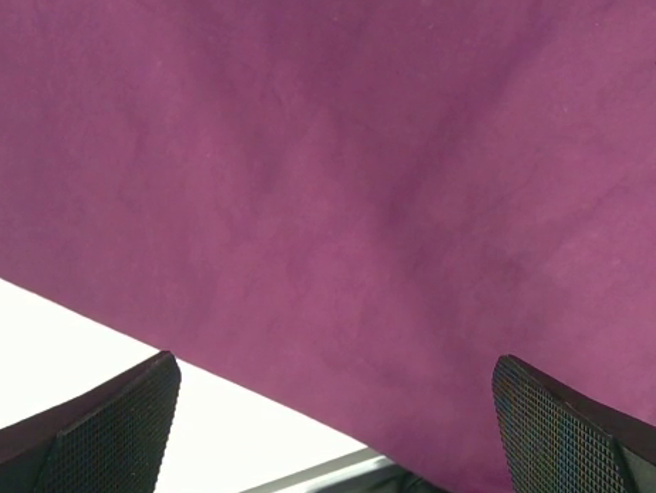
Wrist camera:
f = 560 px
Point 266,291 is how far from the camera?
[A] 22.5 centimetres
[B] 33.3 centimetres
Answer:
[B]
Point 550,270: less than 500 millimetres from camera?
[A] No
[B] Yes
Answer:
[B]
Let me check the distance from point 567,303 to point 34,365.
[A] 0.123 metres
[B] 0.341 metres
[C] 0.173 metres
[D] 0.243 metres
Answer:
[B]
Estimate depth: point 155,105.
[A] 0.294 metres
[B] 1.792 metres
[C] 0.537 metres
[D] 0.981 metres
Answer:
[A]
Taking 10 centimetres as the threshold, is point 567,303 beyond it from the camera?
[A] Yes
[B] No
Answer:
[A]
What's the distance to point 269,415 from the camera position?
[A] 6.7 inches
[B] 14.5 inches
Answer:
[B]
